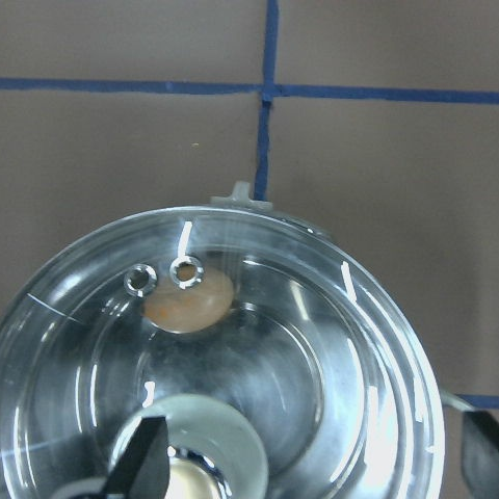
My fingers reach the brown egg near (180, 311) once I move 3 in to the left, 0 in up and 6 in forward.
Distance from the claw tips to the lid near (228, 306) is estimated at 7 in.
